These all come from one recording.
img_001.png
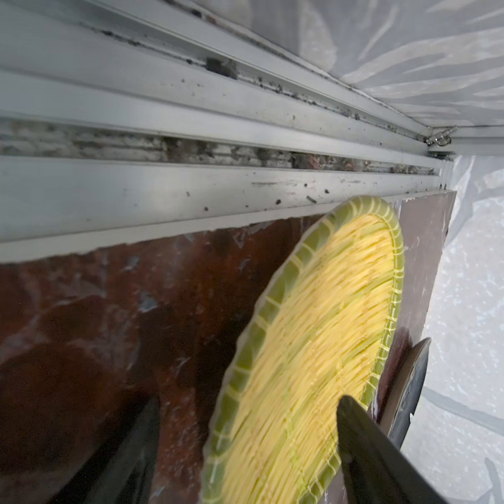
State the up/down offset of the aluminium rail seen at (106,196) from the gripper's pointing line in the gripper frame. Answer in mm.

Up 63 mm.

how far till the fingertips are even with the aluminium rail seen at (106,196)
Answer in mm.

Approx. 24 mm.

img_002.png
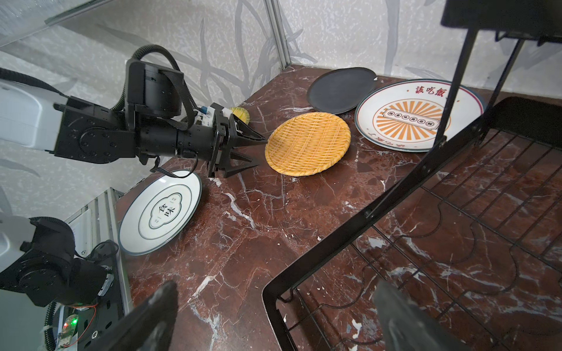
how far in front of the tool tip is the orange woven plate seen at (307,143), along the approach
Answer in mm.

Approx. 357 mm.

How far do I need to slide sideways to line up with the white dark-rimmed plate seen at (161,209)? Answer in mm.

Left 254 mm.

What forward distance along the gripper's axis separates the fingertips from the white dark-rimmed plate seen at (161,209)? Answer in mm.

Approx. 317 mm.

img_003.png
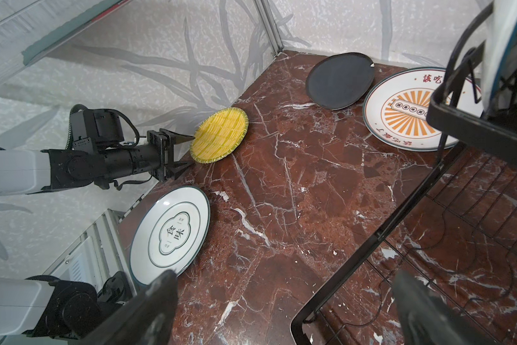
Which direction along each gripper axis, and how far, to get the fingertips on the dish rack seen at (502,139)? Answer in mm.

Right 117 mm; up 44 mm; forward 42 mm.

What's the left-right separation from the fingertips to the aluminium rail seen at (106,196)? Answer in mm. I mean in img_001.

Left 42 mm.

